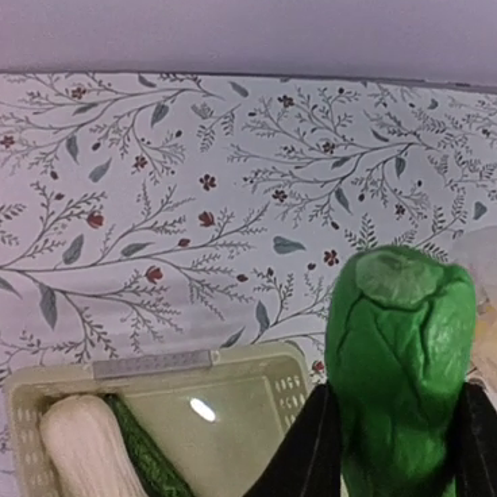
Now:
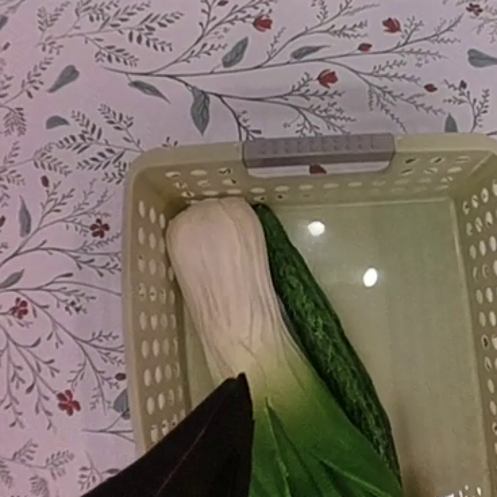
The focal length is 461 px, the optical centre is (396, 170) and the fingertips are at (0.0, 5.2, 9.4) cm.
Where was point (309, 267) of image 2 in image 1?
[157, 444]
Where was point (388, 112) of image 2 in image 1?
[207, 304]
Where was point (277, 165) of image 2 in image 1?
[122, 378]
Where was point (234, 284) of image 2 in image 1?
[102, 470]
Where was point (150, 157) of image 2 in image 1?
[22, 375]
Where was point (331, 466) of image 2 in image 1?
out of view
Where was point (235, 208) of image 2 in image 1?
[93, 407]
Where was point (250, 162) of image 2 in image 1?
[100, 379]
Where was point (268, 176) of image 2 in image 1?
[115, 382]
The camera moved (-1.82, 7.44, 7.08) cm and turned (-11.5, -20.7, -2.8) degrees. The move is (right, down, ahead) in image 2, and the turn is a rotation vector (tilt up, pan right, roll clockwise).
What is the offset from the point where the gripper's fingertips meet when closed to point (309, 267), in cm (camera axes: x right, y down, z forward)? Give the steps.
Match in image 1: (157, 444)
Lens distortion: too large to triangulate
Estimated depth ~ 29.3 cm
Right of the camera ~ -5.7 cm
Down from the camera ~ 6.3 cm
Offset = (right, down, depth) - fingertips = (-5.7, 6.3, 29.3) - (0.0, 5.2, 9.4) = (-5.7, 1.1, 19.9) cm
Between the fingers? no
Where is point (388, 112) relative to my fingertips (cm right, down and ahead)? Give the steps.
Match in image 1: (207, 304)
Lens distortion: too large to triangulate
Estimated depth ~ 34.2 cm
Right of the camera = (x - centre x) * depth / focal length = (388 - 396) * 34.2 / 461 = -0.6 cm
Down from the camera = (y - centre y) * depth / focal length = (112 - 170) * 34.2 / 461 = -4.3 cm
Offset = (right, down, depth) - fingertips = (-0.6, -4.3, 34.2) - (0.0, 5.2, 9.4) = (-0.6, -9.5, 24.8) cm
Between the fingers? no
